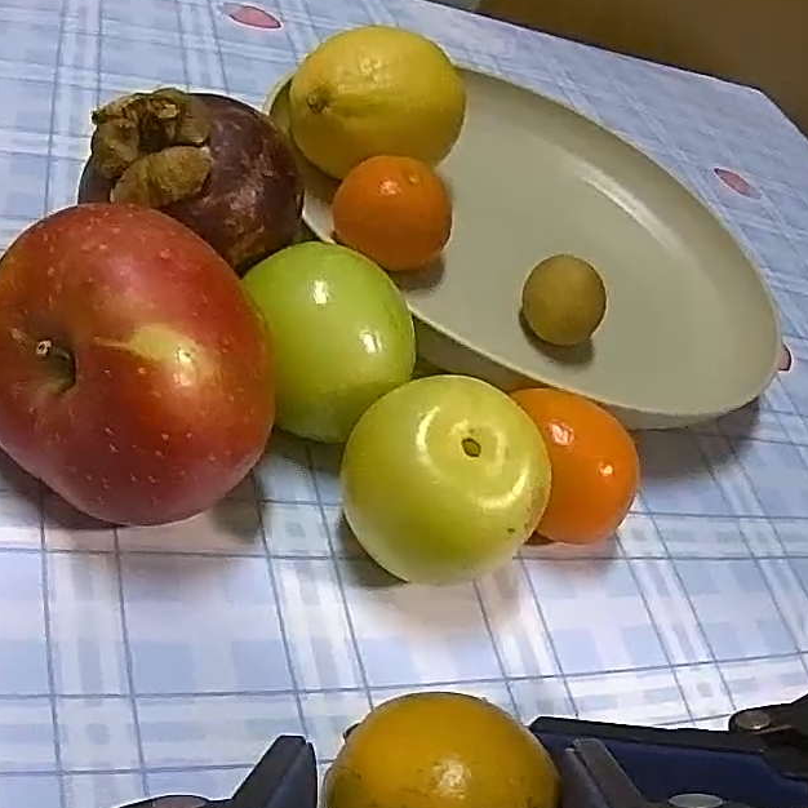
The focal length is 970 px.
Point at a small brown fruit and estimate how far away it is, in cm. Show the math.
Position in the image: (562, 297)
Endpoints: (546, 349), (579, 258)
Size in pixels = sqrt((579 - 546)**2 + (349 - 258)**2) = 97 px
True size ~ 3.0 cm
Depth = focal length * true size / size in pixels = 970 * 3.0 / 97 = 30.0 cm
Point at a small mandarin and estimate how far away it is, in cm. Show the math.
Position in the image: (394, 213)
Endpoints: (344, 180), (446, 241)
Size in pixels = sqrt((446 - 344)**2 + (241 - 180)**2) = 119 px
True size ~ 3.5 cm
Depth = focal length * true size / size in pixels = 970 * 3.5 / 119 = 28.5 cm
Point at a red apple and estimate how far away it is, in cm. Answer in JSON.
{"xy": [123, 362], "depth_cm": 16.2}
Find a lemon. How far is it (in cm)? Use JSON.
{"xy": [377, 101], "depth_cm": 27.0}
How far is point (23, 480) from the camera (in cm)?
19.5
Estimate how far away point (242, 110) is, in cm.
22.0
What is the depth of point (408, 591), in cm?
22.1
